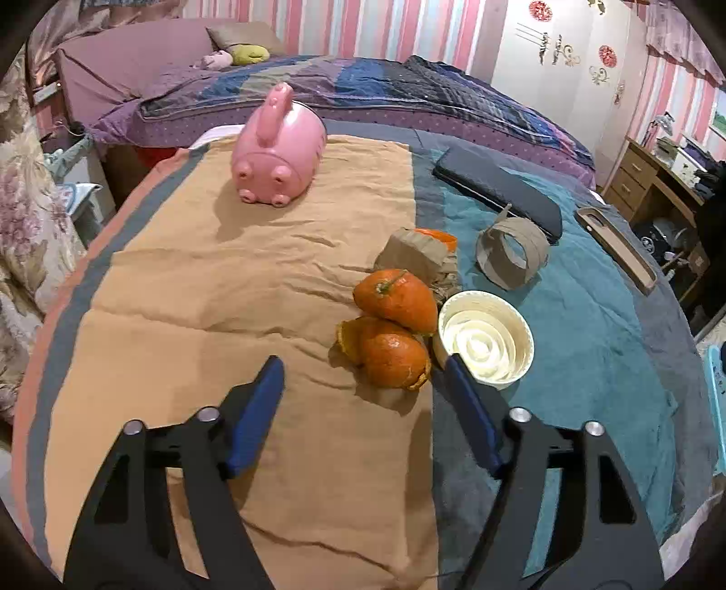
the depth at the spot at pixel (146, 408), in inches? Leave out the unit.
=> 3.8
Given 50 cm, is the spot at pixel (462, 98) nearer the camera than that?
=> Nope
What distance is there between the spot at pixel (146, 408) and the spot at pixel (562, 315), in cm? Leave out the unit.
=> 27.3
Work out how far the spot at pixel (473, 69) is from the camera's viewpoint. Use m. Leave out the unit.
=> 1.841
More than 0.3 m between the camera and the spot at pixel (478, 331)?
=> Nope
